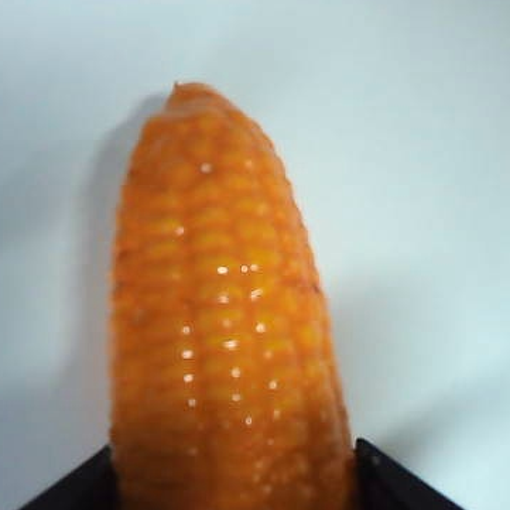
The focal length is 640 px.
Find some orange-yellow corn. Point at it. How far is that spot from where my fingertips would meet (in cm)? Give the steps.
Where the fingertips would meet: pixel (239, 462), depth ≈ 13.3 cm
Orange-yellow corn: pixel (223, 360), depth ≈ 10.7 cm
Forward = object depth − fingertip depth = 10.7 − 13.3 = -2.6 cm
Right of the fingertips ≈ -0.3 cm
Down from the fingertips ≈ -2.2 cm
Straight-line distance = √(forward² + right² + down²) = √((-2.6)² + (-0.3)² + (-2.2)²) = 3.4 cm
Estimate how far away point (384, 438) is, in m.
0.165
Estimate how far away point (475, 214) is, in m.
0.172
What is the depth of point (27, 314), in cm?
15.8
